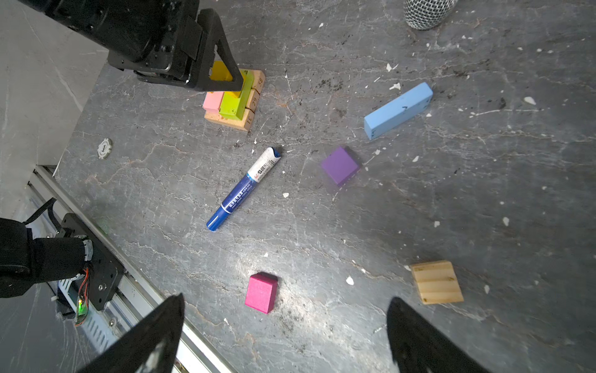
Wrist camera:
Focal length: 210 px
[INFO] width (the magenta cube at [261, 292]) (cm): 3.2
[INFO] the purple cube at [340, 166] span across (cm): 2.9
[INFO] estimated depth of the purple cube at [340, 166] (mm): 223
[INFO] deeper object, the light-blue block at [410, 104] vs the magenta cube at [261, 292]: magenta cube
